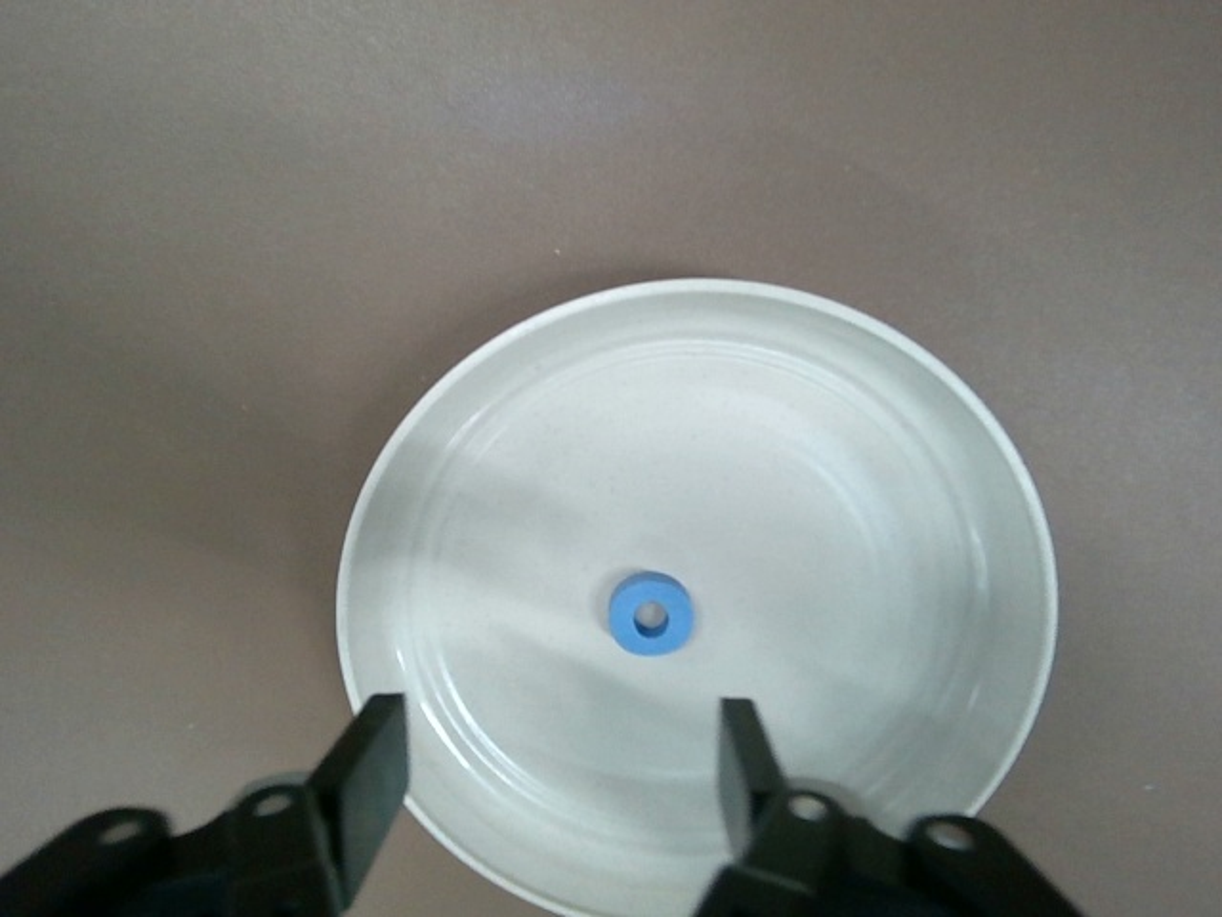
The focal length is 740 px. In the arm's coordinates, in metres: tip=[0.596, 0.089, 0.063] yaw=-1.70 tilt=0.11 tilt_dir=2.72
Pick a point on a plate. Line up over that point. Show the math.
Plate: pixel (732, 469)
Going straight down, the gripper lands at: (584, 614)
Error right in the picture: about 0.044 m
Error up in the picture: about 0.045 m
Picture right, in the arm's axes = (cos(yaw), sin(yaw)) = (cos(-1.70), sin(-1.70)) = (-0.129, -0.992)
Picture up, in the arm's axes = (-sin(yaw), cos(yaw)) = (0.992, -0.129)
Move = error right * picture right + error up * picture up = 0.044 * (-0.129, -0.992) + 0.045 * (0.992, -0.129) = (0.039, -0.049) m
Goal = tip + move = (0.596, 0.089) + (0.039, -0.049) = (0.635, 0.040) m
Distance to move = sqrt(0.039^2 + (-0.049)^2) = 0.063 m
Lined up already (within 0.02 m)? 0.063 >= 0.02, so no
